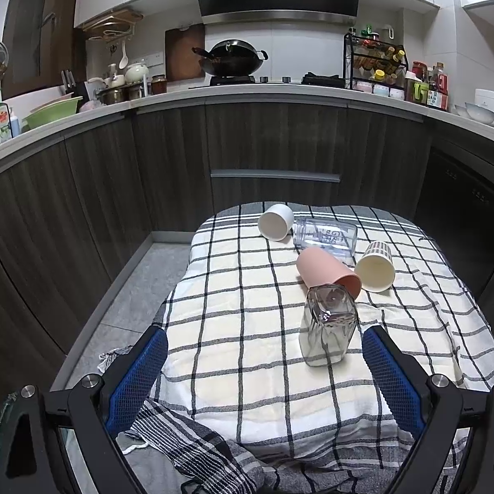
<question>Determine whether the pink cup at (319, 267) is down or up from the spice rack at (365, 54) in the image.</question>
<answer>down</answer>
<question>Left or right: which way does the white cup at (275, 222) travel to reach the spice rack at (365, 54) in this shot?</question>
<answer>right</answer>
<question>The spice rack at (365, 54) stays put; to reach it, must the checked cloth at (236, 407) move farther from the camera or closer to it?</question>
<answer>farther</answer>
